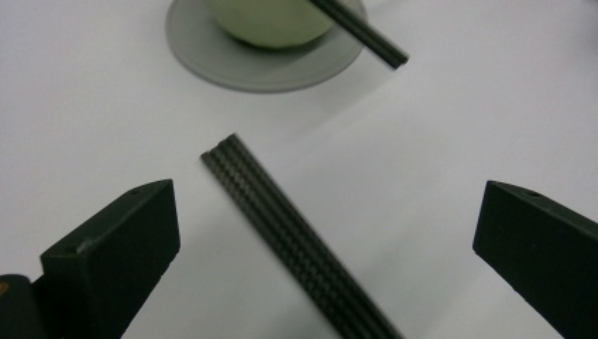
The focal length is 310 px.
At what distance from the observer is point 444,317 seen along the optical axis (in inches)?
5.80

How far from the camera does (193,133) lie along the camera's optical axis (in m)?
0.192

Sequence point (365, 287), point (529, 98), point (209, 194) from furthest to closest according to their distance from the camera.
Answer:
1. point (529, 98)
2. point (209, 194)
3. point (365, 287)

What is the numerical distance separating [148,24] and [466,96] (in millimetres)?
247

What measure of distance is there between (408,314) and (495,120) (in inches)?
5.63

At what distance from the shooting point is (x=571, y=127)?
20.5 cm

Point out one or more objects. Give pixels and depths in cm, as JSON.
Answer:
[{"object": "grey saucer", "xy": [212, 54], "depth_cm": 22.0}, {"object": "white table", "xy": [90, 120], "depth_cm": 19.4}, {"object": "green bowl", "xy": [272, 21], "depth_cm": 18.0}, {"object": "black stick", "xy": [296, 245], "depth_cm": 15.7}]

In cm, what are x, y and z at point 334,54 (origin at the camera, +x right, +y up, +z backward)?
(2.7, 8.4, -22.4)

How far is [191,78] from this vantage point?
0.703ft

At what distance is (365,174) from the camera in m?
0.182

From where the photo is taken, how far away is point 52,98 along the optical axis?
0.203m

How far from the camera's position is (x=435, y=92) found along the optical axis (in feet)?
0.708

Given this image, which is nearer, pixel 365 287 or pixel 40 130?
pixel 365 287

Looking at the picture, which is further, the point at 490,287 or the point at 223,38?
the point at 223,38

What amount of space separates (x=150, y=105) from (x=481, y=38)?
0.259m

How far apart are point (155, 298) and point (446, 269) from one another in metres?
0.147

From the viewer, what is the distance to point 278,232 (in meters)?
0.160

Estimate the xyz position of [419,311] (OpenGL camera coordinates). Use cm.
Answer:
(6.0, -6.9, -14.8)
